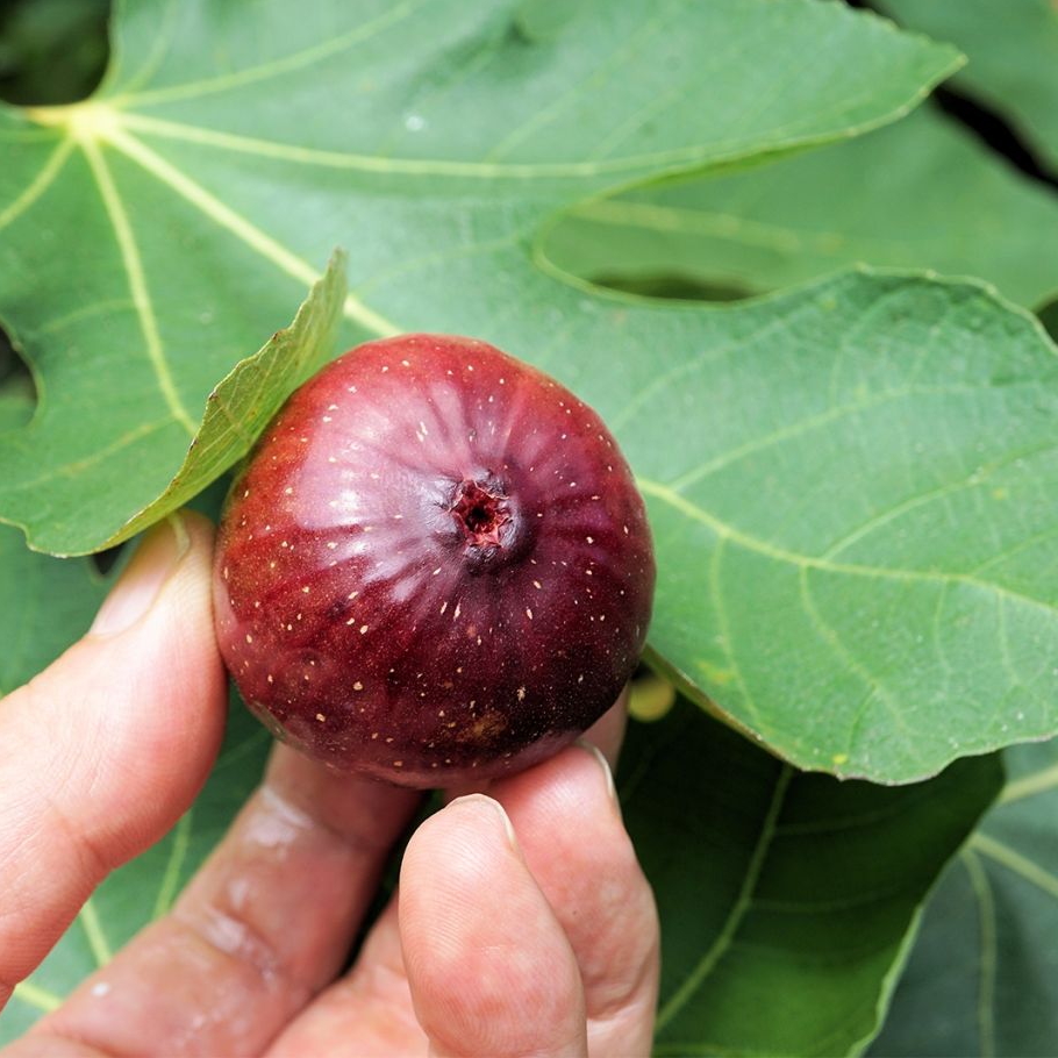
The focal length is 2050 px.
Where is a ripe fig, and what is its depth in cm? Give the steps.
Pixel: (433, 566)
Edges: (379, 777), (491, 349)
Span in the image = √((491 - 379)² + (777 - 349)²) = 442 px
True span ≈ 5.2 cm
Depth = focal length × true span / span in the image = 2050 × 5.2 / 442 = 24.1 cm
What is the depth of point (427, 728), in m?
0.239
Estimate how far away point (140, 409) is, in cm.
27.6
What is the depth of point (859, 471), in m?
0.273
